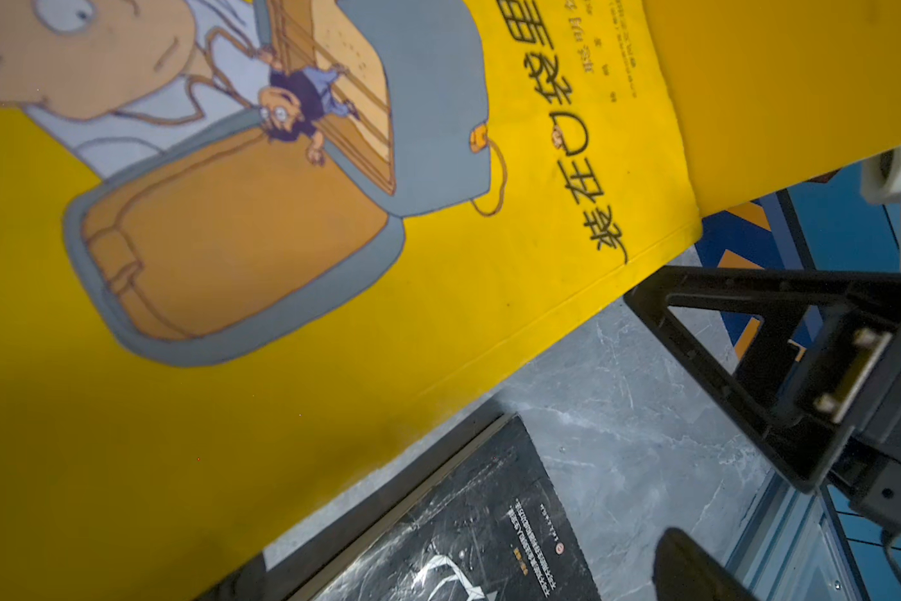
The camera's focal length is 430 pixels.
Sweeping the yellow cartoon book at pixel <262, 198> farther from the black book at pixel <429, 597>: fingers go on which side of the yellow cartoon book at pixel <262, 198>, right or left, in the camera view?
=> right
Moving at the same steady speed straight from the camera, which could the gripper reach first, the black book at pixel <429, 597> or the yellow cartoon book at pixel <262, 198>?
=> the yellow cartoon book
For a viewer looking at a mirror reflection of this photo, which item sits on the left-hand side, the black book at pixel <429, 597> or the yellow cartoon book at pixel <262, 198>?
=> the black book
